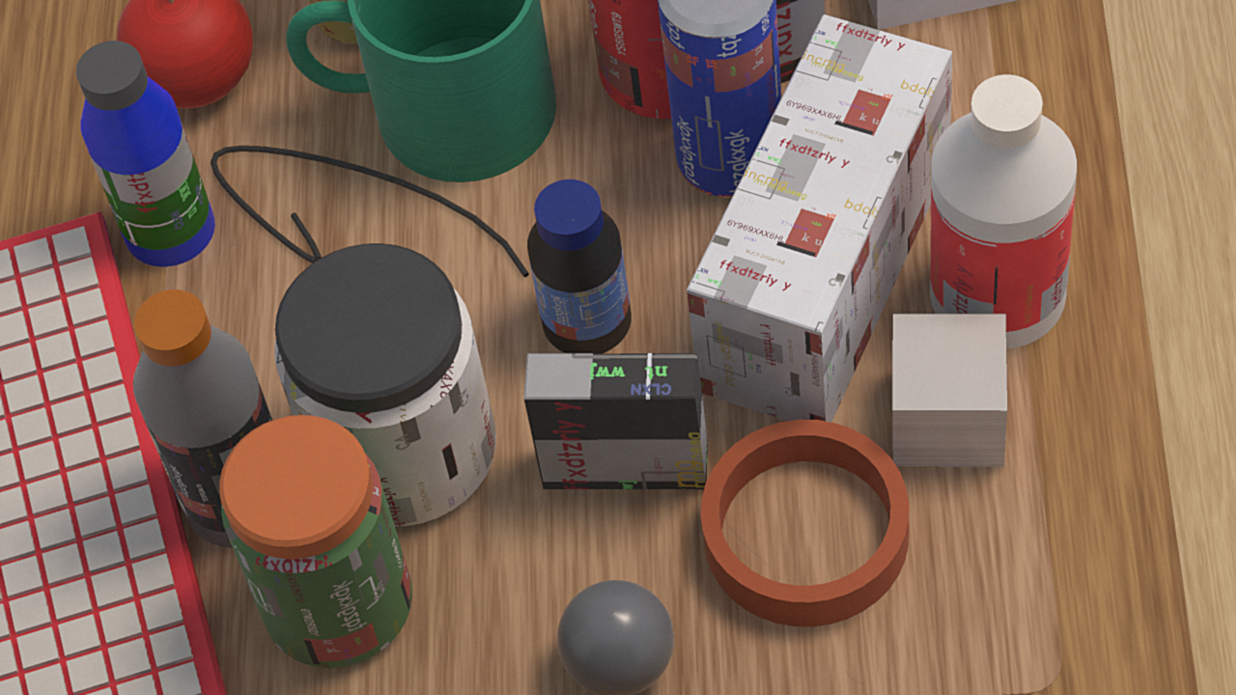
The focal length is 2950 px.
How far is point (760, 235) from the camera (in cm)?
130.7
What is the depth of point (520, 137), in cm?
143.3
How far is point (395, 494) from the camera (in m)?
1.31
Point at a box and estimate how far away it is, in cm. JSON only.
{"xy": [617, 421], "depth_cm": 129.4}
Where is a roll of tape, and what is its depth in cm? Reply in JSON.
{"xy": [798, 449], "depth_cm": 133.7}
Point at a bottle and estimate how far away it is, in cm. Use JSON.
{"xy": [194, 401], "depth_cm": 124.9}
